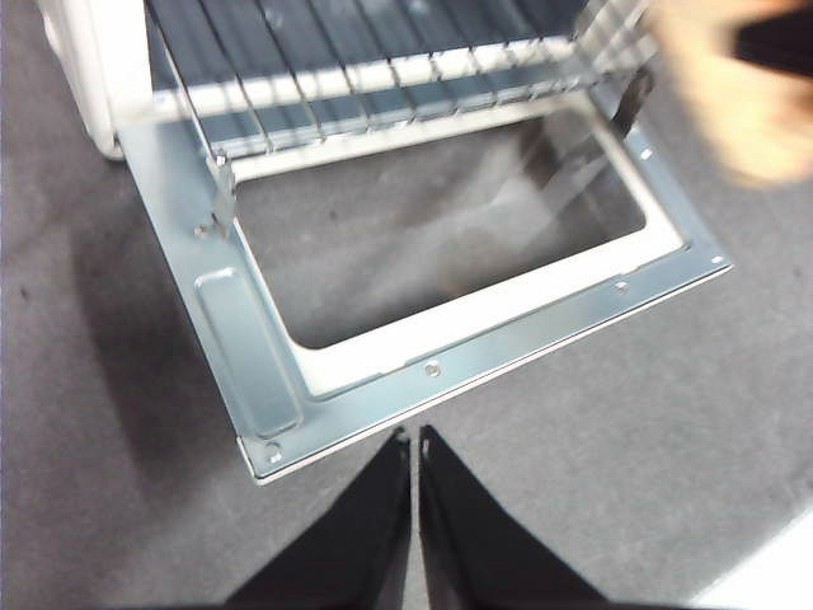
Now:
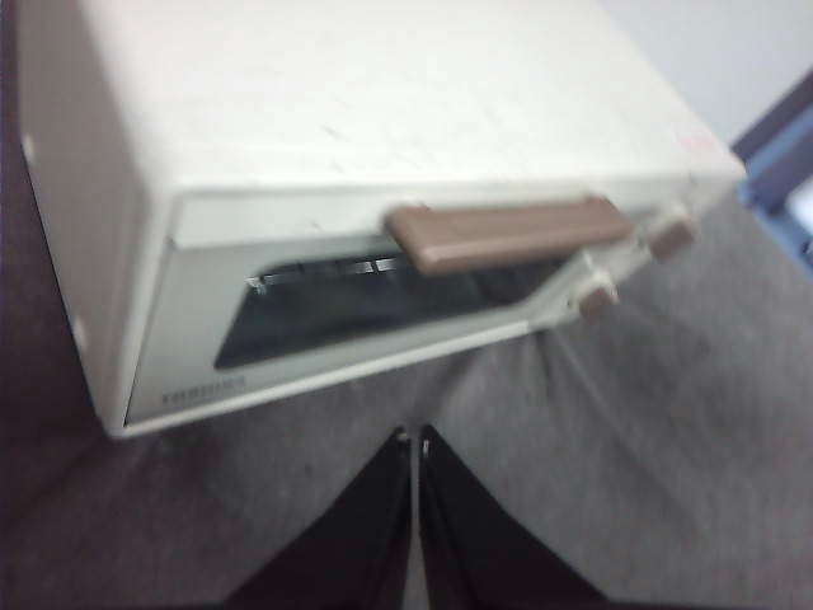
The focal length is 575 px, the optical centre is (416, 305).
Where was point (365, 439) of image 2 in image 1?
[395, 186]
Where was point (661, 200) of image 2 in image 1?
out of view
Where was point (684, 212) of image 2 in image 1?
out of view
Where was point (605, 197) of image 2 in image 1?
out of view
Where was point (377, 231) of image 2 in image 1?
out of view
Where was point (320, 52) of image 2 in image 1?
out of view
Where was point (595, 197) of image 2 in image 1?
out of view
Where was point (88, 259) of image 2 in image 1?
out of view
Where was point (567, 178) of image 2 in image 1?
out of view
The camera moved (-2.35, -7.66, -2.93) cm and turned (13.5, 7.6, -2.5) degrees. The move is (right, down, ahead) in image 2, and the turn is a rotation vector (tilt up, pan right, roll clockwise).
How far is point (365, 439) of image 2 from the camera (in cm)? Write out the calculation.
In image 1: (395, 186)
Lens distortion: small
Corrected for the turn = (395, 186) rotated by (-13.5, -7.6, 2.5) degrees = (321, 320)
Shift in y = 320 - 439 = -119 px
Pixels from centre = 320 - 305 = 15 px
Depth = (focal length * move down - pixels from centre * move ahead) / shift = (575 * (-7.66) - 15 * (-2.93)) / (-119) = (-4404.5 - (-43.95)) / (-119) = -4360.55 / (-119) = 36.6 cm
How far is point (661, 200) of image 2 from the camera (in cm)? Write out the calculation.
In image 1: out of view, so can't triangulate
Depth by eye ~ 33.6 cm
